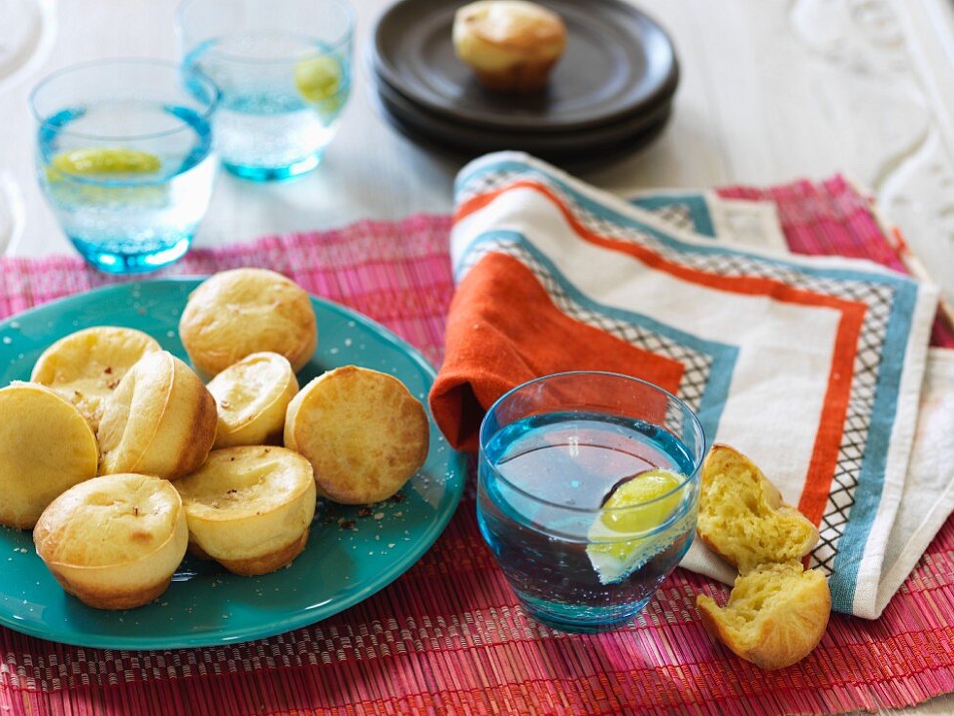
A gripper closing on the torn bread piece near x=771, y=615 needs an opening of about 5.0 centimeters.
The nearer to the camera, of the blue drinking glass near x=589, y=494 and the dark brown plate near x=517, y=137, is the blue drinking glass.
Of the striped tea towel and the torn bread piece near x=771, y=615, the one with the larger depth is the striped tea towel.
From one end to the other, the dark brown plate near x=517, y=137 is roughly 15.3 centimeters.
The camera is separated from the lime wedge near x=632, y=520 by 67.9 centimeters.
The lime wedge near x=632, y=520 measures 2.7 centimeters across.
